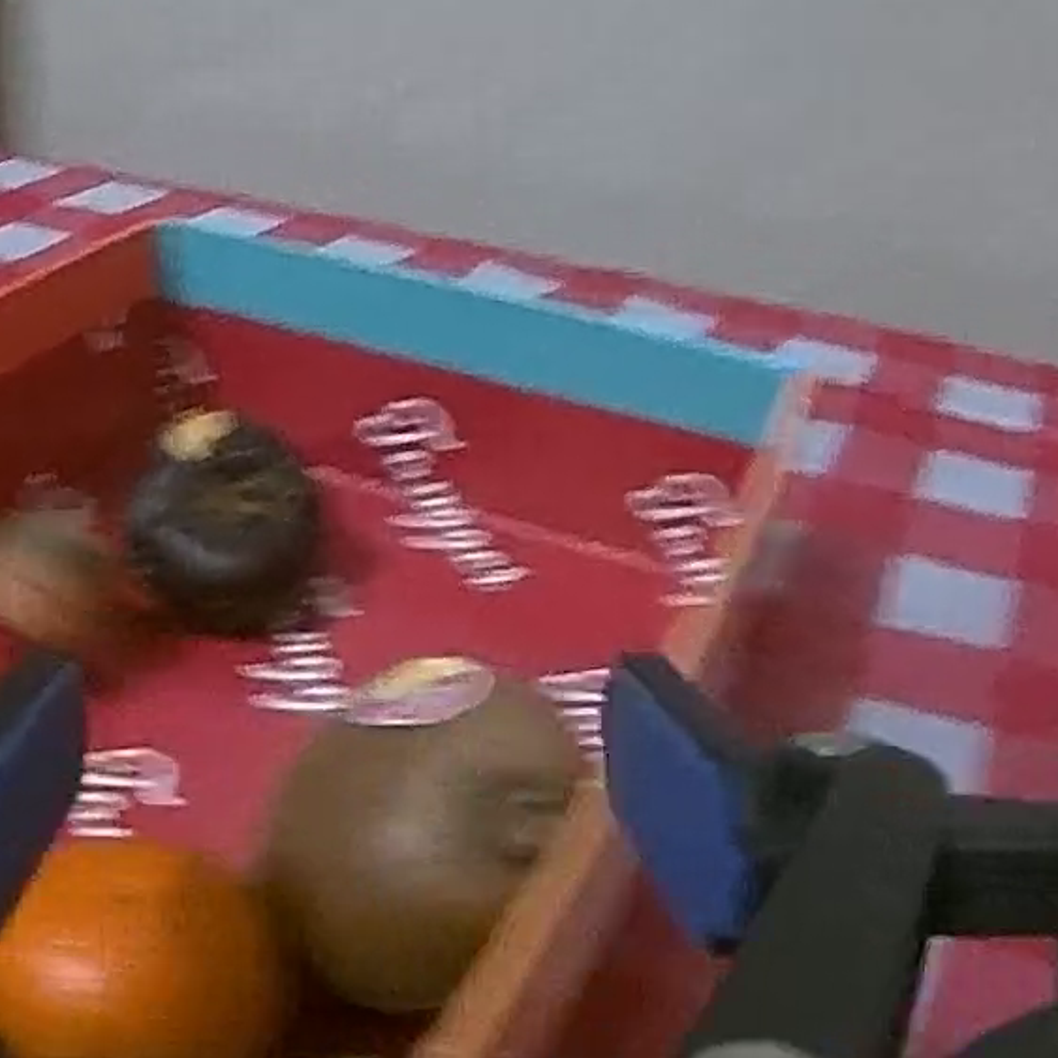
In the photo, compared with the dark fruit @ (x=220, y=523), is the kiwi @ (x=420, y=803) down or up? Down.
Is the dark fruit @ (x=220, y=523) narrow enough to grasp if the fingers open to 20 millimetres? Write 1 for yes and 0 for no. 0
To end up at the dark fruit @ (x=220, y=523), does the kiwi have to move farther from the camera or closer to it? Farther.
right or left: where does the dark fruit @ (x=220, y=523) have to go to get to the kiwi? Right.
